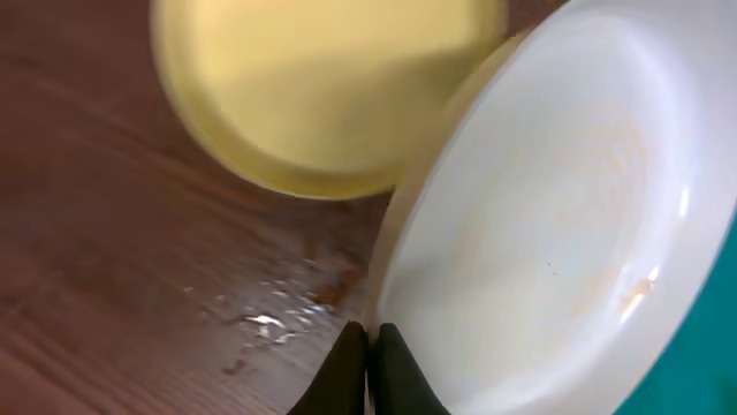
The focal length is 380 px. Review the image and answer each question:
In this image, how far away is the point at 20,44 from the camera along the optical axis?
23.4 cm

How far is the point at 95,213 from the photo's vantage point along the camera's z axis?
248 millimetres

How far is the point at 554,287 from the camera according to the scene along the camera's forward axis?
0.152 metres

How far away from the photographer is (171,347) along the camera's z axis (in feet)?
0.851

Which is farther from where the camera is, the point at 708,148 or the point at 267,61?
the point at 267,61

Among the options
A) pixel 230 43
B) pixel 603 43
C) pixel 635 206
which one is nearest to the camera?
pixel 603 43

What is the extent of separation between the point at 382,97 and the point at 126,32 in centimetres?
16.4

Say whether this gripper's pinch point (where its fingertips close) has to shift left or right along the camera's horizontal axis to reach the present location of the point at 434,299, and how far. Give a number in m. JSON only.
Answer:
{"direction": "right", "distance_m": 0.021}

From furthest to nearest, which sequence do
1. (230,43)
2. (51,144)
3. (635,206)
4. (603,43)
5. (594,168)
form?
(51,144), (230,43), (635,206), (594,168), (603,43)

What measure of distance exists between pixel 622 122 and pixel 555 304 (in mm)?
77

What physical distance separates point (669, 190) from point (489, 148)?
112 mm

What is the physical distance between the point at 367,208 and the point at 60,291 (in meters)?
0.224

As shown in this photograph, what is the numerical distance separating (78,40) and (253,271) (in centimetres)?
18.1

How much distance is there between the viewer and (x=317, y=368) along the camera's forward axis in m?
0.254

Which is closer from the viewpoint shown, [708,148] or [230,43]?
[708,148]

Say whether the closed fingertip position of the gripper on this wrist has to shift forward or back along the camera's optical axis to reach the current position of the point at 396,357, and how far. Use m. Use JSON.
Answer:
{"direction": "back", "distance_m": 0.022}

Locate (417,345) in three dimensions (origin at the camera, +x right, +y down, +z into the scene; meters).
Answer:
(0.015, 0.043, 0.117)

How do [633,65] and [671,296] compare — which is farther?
[671,296]

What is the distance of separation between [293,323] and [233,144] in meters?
0.122

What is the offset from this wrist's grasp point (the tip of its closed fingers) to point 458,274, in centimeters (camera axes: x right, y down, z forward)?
(3.0, -1.2, 2.6)

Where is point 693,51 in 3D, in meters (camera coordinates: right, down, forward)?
(0.119, -0.058, 0.136)

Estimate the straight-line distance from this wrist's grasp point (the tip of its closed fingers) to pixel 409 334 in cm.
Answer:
2.3

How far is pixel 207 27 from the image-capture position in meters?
0.213

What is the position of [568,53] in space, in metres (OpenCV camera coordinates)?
(0.062, -0.048, 0.115)

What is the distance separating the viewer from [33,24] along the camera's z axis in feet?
0.761

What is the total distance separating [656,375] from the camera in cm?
23.4

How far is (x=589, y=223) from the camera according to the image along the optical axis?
0.152 meters
